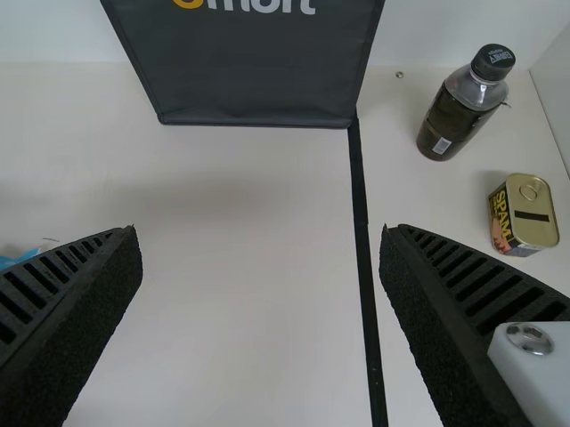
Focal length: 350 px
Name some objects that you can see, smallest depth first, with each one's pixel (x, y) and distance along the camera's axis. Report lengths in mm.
- dark plastic bottle: [468, 98], 414 mm
- spam can: [522, 212], 433 mm
- blue plastic wrapper: [5, 262], 435 mm
- black fabric bin: [297, 63], 436 mm

